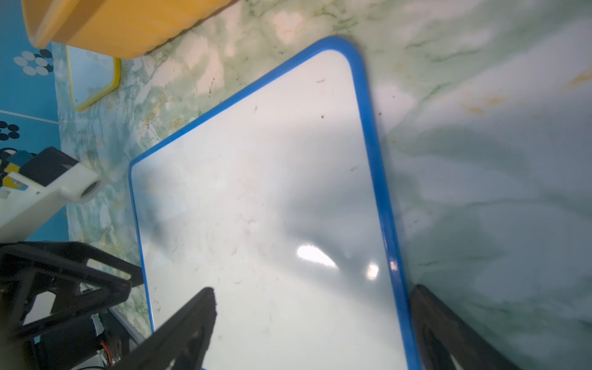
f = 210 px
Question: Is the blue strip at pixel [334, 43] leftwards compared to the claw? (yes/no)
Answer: no

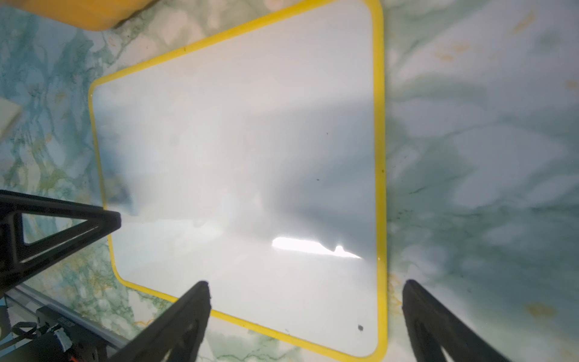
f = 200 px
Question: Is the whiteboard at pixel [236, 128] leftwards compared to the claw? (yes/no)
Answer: yes

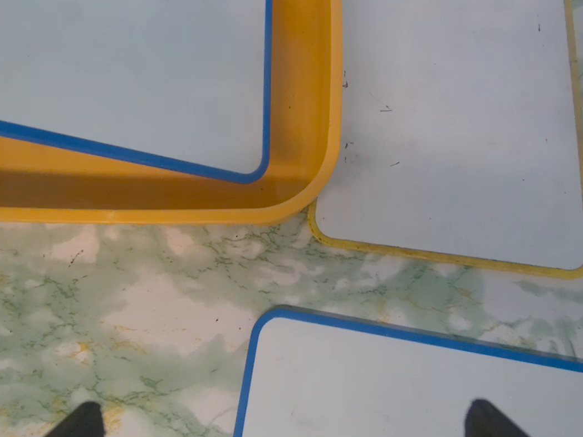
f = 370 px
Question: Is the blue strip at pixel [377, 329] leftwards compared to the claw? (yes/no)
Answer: no

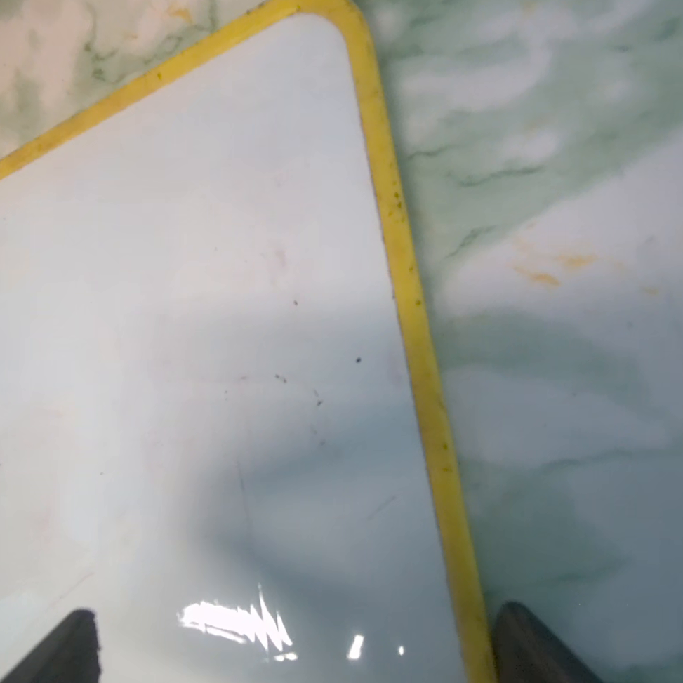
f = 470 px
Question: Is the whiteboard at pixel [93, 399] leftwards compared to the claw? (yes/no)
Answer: yes

